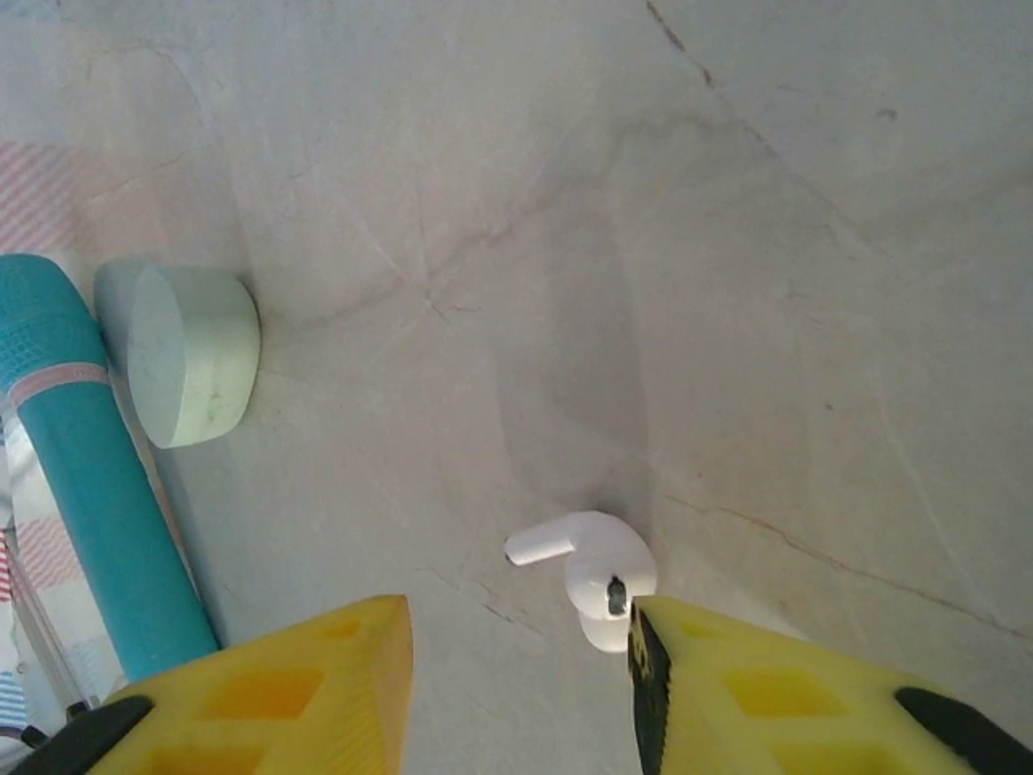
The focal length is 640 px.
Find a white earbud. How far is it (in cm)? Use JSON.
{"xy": [610, 569], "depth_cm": 10.7}
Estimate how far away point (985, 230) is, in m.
0.07
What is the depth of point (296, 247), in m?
0.17
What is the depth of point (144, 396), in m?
0.19
